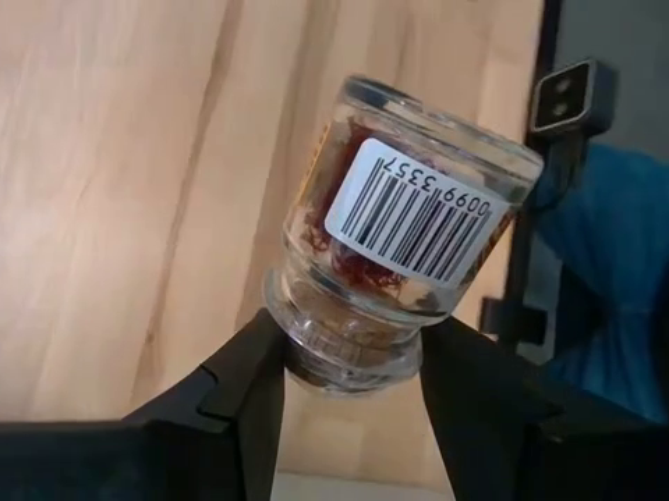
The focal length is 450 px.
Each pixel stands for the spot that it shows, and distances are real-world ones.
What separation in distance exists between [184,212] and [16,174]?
8.6 cm

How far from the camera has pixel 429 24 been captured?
32.9 cm

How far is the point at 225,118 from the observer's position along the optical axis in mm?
264

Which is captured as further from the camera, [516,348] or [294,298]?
[516,348]

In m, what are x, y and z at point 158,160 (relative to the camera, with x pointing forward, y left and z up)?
(0.247, 0.099, 0.050)

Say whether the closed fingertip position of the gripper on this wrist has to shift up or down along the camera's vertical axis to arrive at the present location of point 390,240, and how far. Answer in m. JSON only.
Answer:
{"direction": "up", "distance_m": 0.022}

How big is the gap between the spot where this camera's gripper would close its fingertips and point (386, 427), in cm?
20.5

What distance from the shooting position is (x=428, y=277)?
8.0 centimetres

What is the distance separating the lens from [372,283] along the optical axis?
0.268ft

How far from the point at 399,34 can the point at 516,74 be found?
0.104 metres

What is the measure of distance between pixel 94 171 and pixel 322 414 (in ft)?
0.627

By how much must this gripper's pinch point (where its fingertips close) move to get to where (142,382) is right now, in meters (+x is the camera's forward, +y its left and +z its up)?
(0.125, 0.105, -0.051)

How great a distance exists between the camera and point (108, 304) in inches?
9.10

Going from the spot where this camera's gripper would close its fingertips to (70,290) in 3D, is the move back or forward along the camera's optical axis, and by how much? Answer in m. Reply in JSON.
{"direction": "forward", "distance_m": 0.115}

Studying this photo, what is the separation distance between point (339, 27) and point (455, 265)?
0.877ft

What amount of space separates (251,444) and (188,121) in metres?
0.227

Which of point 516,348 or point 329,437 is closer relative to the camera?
point 329,437

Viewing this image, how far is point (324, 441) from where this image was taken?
0.272m

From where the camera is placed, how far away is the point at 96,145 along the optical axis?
235 mm

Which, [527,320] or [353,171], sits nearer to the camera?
[353,171]

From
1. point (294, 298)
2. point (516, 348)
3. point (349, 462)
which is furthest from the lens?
point (516, 348)

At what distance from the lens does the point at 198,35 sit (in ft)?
0.860

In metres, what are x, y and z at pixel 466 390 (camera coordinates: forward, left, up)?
(0.077, -0.022, -0.023)

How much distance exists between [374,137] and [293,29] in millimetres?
246

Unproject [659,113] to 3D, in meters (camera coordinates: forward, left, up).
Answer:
(1.705, -1.172, 0.496)

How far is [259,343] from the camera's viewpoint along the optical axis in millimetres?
82

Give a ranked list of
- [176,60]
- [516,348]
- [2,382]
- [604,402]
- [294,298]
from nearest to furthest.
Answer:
1. [604,402]
2. [294,298]
3. [2,382]
4. [176,60]
5. [516,348]
